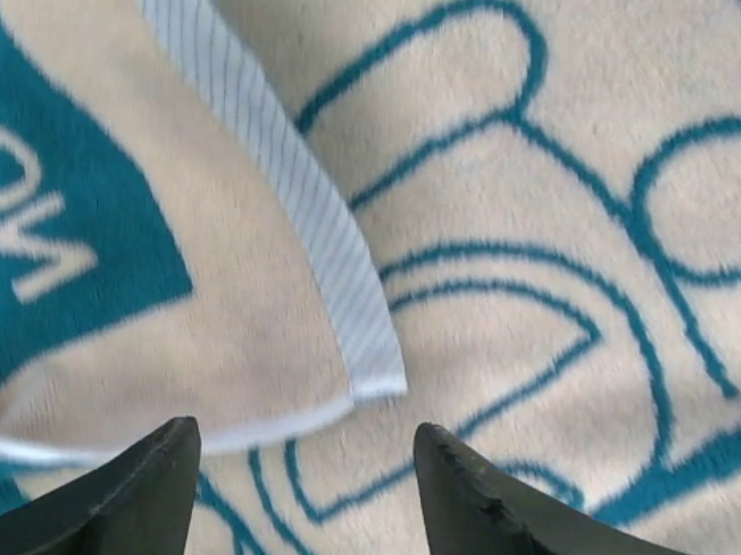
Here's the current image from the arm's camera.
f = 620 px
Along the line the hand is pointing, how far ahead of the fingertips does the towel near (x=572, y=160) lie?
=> Around 2.7 in to go.
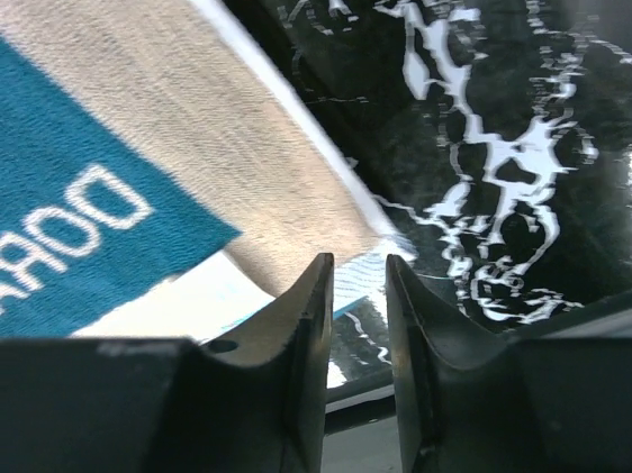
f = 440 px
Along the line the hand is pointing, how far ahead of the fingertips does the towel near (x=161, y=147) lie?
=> Around 1.4 in to go.
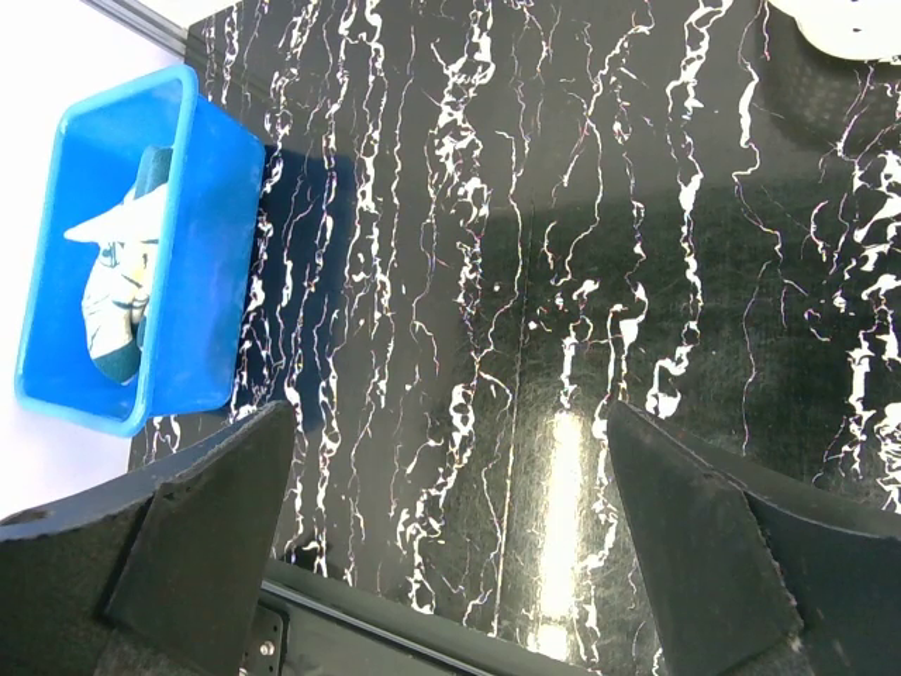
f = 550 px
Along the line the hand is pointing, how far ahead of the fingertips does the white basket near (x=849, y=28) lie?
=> Around 11.8 in to go.
